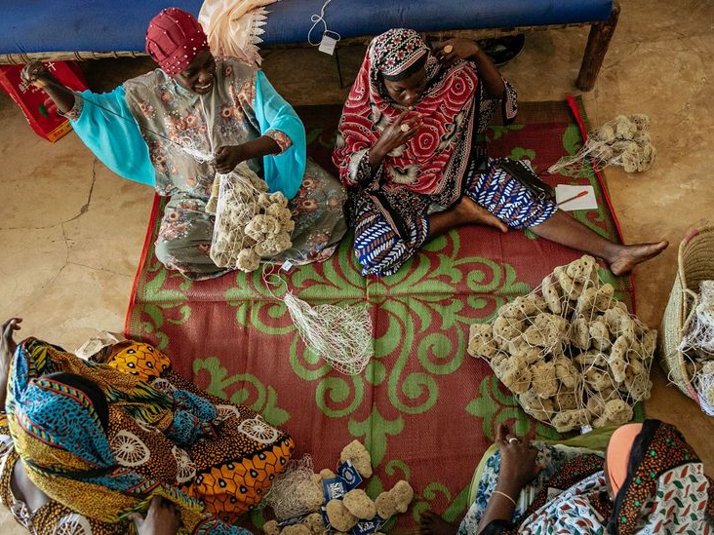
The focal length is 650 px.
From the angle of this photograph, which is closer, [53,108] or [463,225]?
[463,225]

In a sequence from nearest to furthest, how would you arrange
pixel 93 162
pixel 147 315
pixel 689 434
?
pixel 689 434 < pixel 147 315 < pixel 93 162

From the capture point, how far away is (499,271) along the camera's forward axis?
2.83 metres

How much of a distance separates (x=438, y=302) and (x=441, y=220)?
0.38 metres

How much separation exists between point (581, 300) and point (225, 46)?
6.45 ft

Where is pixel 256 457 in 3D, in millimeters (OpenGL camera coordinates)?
(-353, -668, -2301)

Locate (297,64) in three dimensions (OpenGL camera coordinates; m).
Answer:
(-0.34, 1.16, -3.74)

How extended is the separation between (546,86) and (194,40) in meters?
1.93

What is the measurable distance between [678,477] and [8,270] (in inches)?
120

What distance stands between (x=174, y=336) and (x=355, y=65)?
5.94 feet

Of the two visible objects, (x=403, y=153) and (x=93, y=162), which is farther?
(x=93, y=162)

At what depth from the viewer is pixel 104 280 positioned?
3.13 metres

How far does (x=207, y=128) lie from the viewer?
8.84 ft

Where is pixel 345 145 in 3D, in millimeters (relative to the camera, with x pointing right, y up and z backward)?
(-47, 520, -2778)

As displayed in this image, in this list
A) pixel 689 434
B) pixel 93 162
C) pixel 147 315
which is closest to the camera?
pixel 689 434

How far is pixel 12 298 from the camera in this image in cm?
314

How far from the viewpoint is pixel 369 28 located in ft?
10.1

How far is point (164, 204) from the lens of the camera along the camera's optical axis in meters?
3.29

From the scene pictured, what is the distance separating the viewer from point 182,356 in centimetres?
282

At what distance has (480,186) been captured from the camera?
9.53 ft

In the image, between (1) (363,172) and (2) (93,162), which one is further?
(2) (93,162)

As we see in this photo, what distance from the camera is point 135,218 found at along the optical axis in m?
3.30

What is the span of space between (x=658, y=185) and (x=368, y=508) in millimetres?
2018
